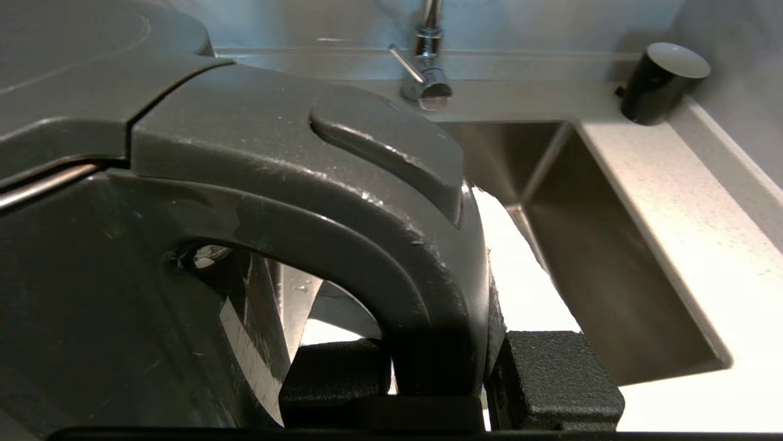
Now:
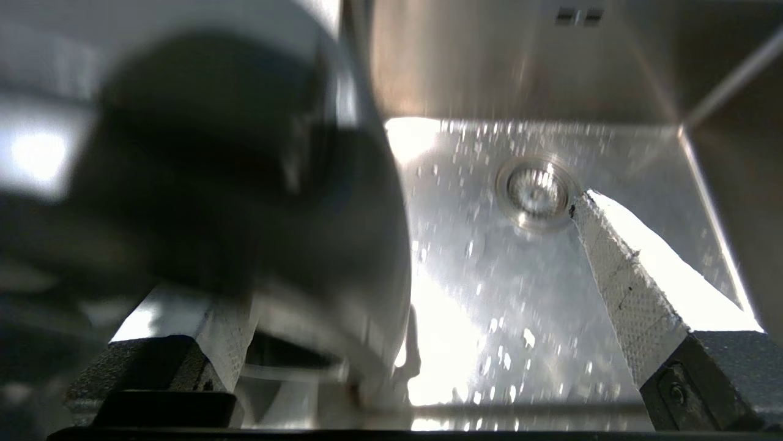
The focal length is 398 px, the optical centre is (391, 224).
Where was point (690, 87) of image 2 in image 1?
[510, 178]
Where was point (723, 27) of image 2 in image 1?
[510, 142]
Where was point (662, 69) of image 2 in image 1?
[485, 169]
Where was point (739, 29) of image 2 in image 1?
[521, 143]
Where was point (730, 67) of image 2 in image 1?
[528, 164]
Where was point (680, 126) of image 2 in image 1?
[518, 203]
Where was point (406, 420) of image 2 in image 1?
out of view
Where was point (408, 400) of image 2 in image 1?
out of view
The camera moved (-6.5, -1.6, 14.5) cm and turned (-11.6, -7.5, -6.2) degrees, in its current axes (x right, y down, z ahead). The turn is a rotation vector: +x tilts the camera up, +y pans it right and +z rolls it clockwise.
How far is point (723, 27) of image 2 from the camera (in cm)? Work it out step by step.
Same point in image 1: (510, 142)
Lens distortion: small
Corrected for the turn = (510, 142) rotated by (11.6, 7.5, 6.2) degrees = (593, 65)
Disparity in x = 593 - 723 = -130 px
Pixels from centre = 593 - 391 = 202 px
Depth = (focal length * move right - pixels from centre * move ahead) / disparity = (398 * (-6.5) - 202 * 14.5) / (-130) = (-2587 - 2929) / (-130) = -5516 / (-130) = 42.4 cm
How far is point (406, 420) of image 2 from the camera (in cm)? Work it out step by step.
Same point in image 1: out of view, so can't triangulate
Depth ≈ 42.8 cm
